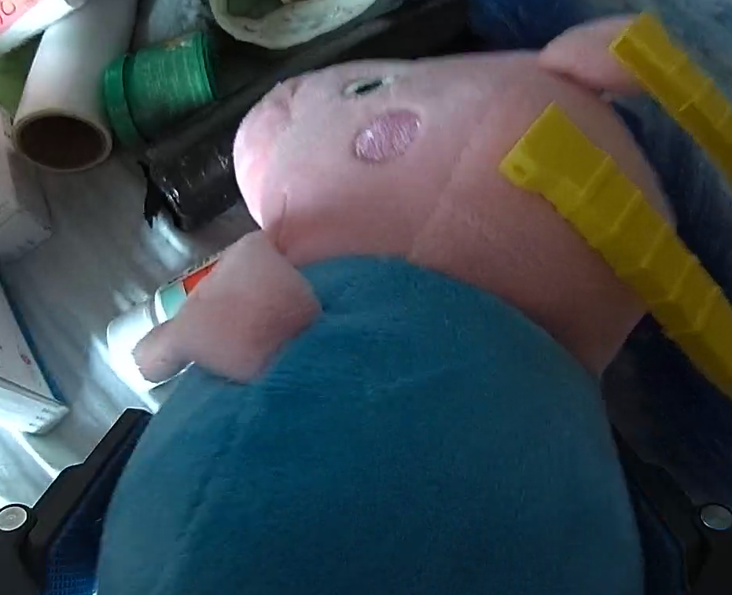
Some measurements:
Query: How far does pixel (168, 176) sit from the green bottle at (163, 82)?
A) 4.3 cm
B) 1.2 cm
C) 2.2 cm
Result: A
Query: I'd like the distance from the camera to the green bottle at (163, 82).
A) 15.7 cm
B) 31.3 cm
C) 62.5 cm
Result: A
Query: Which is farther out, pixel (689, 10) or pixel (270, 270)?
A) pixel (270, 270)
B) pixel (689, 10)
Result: B
